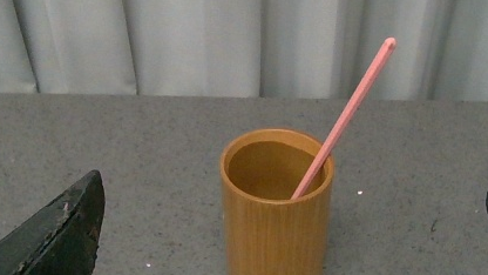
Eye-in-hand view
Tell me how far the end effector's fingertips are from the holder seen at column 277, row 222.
Right now, the holder seen at column 277, row 222 is 228 mm from the gripper tips.
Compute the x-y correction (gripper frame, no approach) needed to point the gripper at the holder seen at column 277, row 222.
The in-plane displacement from the gripper axis to the holder seen at column 277, row 222 amounts to 11 mm right and 172 mm down.
